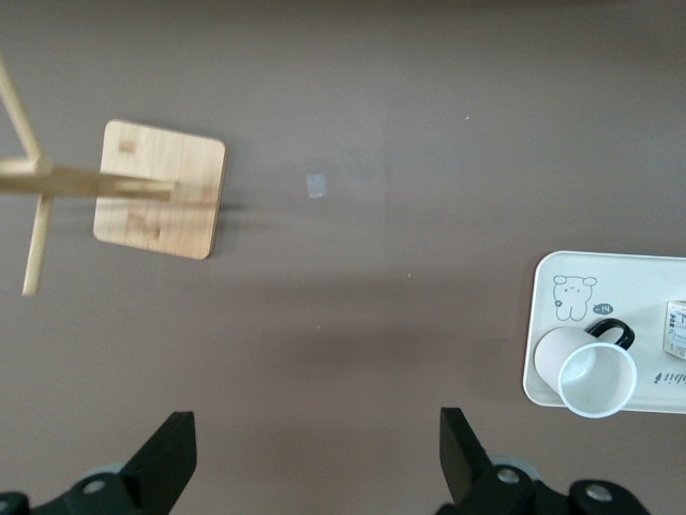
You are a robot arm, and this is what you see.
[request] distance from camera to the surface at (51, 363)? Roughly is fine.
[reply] About 0.60 m.
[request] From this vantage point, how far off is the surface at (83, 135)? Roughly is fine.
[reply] About 0.55 m.
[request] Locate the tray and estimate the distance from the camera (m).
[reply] (548, 321), 0.57 m
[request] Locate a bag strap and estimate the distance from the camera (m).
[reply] I don't see the bag strap anywhere in the frame.
